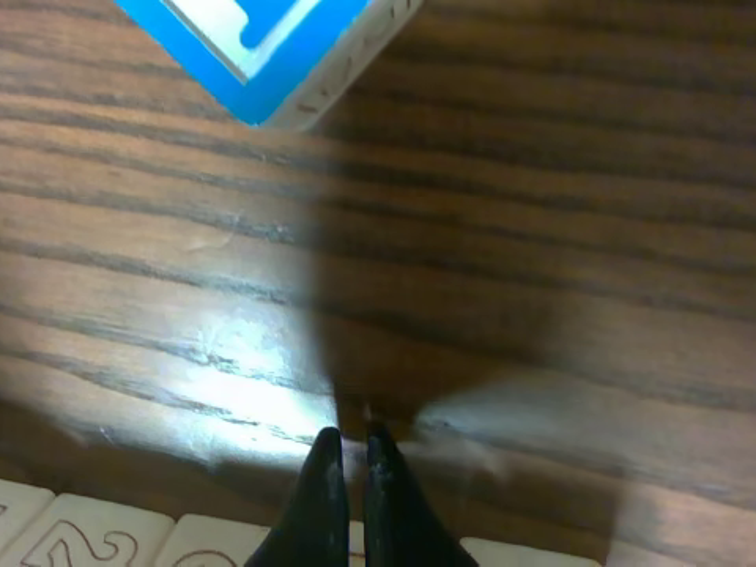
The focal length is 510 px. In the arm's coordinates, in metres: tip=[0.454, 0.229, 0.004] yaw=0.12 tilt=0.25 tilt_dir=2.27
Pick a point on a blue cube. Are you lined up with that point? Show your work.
Blue cube: at (274, 54)
Where the gripper would land: (344, 439)
Offset right in the picture: about -0.004 m
Offset up in the picture: about 0.067 m
Picture right, in the arm's axes = (cos(yaw), sin(yaw)) = (cos(0.12), sin(0.12)) = (0.993, 0.120)
Picture up, in the arm's axes = (-sin(yaw), cos(yaw)) = (-0.120, 0.993)
Move = offset right * picture right + offset up * picture up = -0.004 * (0.993, 0.120) + 0.067 * (-0.120, 0.993) = (-0.012, 0.066) m
Target = tip + move = (0.454, 0.229) + (-0.012, 0.066) = (0.442, 0.295) m
Distance to move = sqrt((-0.012)^2 + 0.066^2) = 0.067 m
Lined up (within 0.02 m)? 0.067 >= 0.02, so no
